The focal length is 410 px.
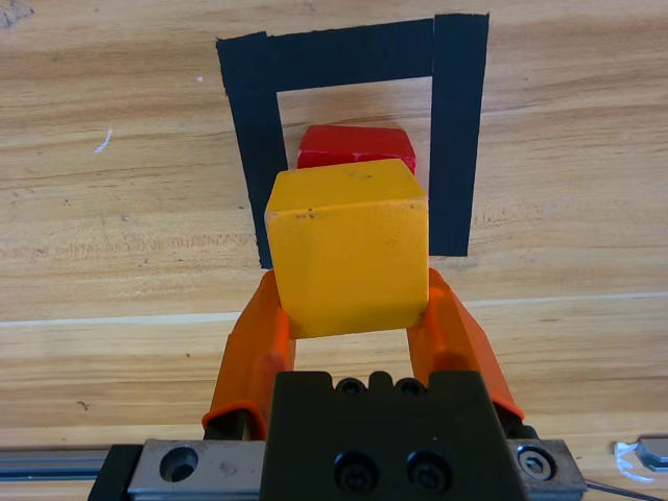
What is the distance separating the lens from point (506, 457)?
66mm

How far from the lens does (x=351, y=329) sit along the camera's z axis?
0.122m

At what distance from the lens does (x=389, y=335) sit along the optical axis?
0.227 metres

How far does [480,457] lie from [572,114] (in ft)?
0.499

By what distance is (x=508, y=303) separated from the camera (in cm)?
21.3

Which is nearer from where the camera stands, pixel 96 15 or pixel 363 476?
pixel 363 476

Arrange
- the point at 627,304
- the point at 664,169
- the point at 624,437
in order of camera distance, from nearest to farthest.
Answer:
the point at 664,169
the point at 627,304
the point at 624,437

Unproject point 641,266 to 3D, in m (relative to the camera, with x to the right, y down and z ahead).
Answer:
(0.151, 0.004, 0.198)

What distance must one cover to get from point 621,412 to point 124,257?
30.4 cm

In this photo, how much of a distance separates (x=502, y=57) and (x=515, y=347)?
0.493 ft

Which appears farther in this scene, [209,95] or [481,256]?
[481,256]

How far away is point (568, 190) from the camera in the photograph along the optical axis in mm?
180

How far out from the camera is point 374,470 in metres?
0.066

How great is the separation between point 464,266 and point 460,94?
8.2 centimetres

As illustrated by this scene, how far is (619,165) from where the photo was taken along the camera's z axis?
174mm

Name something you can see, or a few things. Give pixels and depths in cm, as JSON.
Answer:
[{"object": "yellow cube", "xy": [347, 245], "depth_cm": 10.9}, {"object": "red cube", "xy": [355, 146], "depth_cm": 14.1}]

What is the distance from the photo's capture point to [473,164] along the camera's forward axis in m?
0.176

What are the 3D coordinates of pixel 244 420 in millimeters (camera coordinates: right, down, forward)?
(-19, 35, 88)
